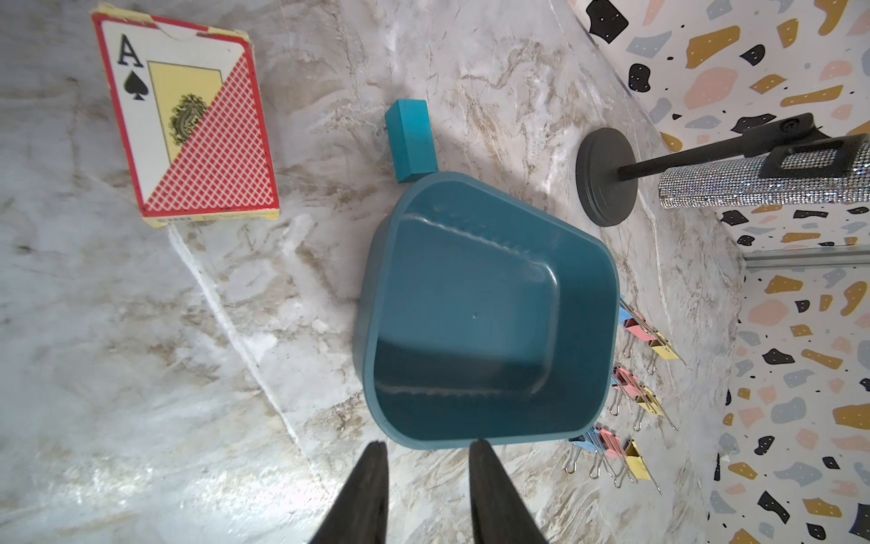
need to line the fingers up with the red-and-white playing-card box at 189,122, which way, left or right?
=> left
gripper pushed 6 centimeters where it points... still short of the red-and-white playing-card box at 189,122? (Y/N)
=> Y
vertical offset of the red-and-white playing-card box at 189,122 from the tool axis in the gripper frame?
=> up 8.6 centimeters
